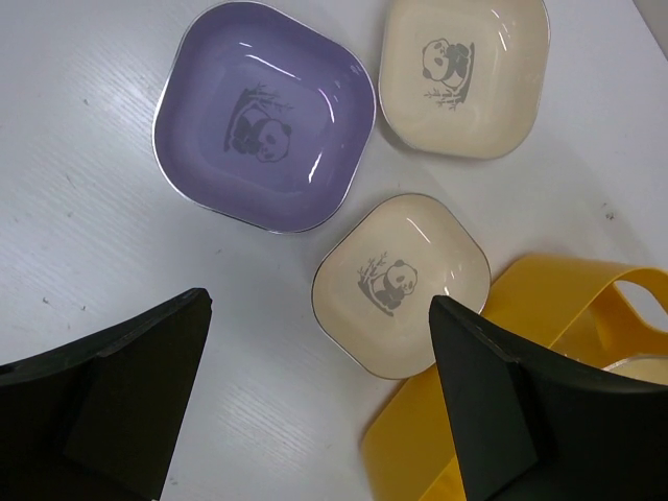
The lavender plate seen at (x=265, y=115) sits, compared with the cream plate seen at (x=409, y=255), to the left in the photo.
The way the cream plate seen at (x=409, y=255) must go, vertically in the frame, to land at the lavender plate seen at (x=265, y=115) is up.
